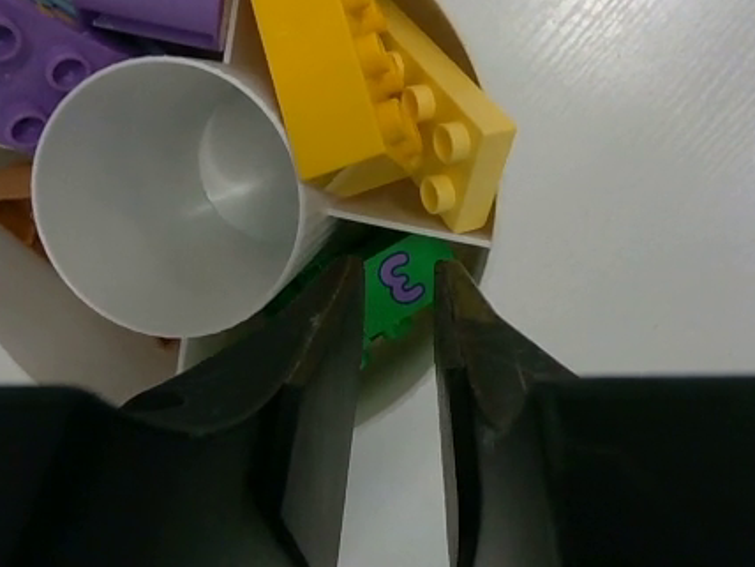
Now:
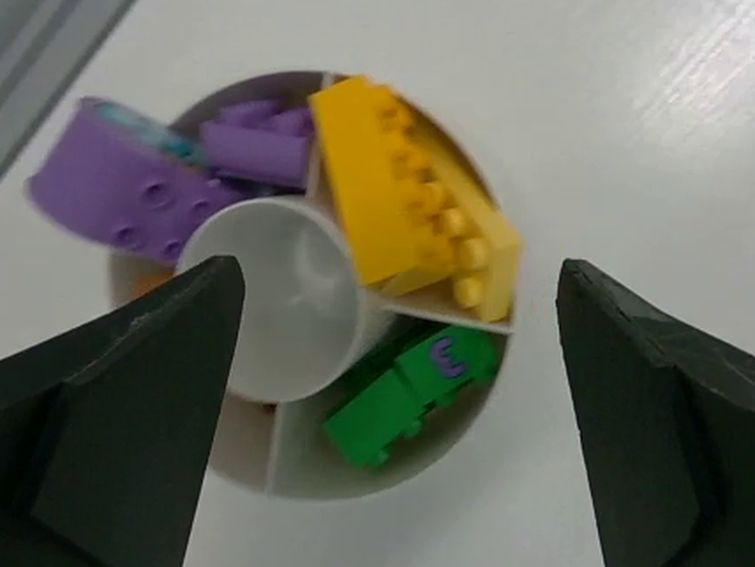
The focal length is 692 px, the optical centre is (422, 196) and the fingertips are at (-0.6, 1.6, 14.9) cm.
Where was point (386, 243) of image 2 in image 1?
[341, 123]
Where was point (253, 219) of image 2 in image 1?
[147, 89]
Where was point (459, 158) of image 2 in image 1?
[428, 17]
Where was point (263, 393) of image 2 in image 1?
[162, 327]
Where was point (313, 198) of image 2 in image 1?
[231, 65]
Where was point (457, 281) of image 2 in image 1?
[423, 180]
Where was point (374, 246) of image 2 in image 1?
[323, 127]
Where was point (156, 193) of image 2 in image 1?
out of view
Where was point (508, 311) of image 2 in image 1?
[489, 219]
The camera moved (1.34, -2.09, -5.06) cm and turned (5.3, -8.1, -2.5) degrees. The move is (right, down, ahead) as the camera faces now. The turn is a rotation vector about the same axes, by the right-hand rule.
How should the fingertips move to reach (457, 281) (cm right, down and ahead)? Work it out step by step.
In image 1: (423, 180)
Lens distortion: small
Without the rotation = (423, 180) rotated by (-5.3, 8.1, 2.5) degrees = (521, 247)
Disparity in x = 521 − 457 = 64 px
Pixels from centre = 521 − 422 = 99 px
Depth = (focal length × move right − pixels from centre × move ahead) / disparity = (692 × 1.34 − 99 × (-5.06)) / 64 = (927.28 − (-500.94)) / 64 = 1428.22 / 64 = 22.3 cm
Right of the camera = (x − centre x) × depth / focal length = (457 − 422) × 22.3 / 692 = 1.1 cm
Down from the camera = (y − centre y) × depth / focal length = (281 − 196) × 22.3 / 692 = 2.7 cm
From the fingertips = (right, down, depth) − fingertips = (1.1, 2.7, 22.3) − (-0.6, 1.6, 14.9) = (1.7, 1.1, 7.4) cm
Between the fingers? no
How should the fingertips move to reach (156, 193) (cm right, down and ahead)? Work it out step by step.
In image 1: out of view, so can't triangulate
Depth by eye ≈ 20.8 cm
Right of the camera = (x − centre x) × depth / focal length = (156 − 422) × 20.8 / 692 = -8.0 cm
Down from the camera = (y − centre y) × depth / focal length = (193 − 196) × 20.8 / 692 = -0.1 cm
From the fingertips = (right, down, depth) − fingertips = (-8.0, -0.1, 20.8) − (-0.6, 1.6, 14.9) = (-7.4, -1.7, 5.9) cm
Between the fingers? no
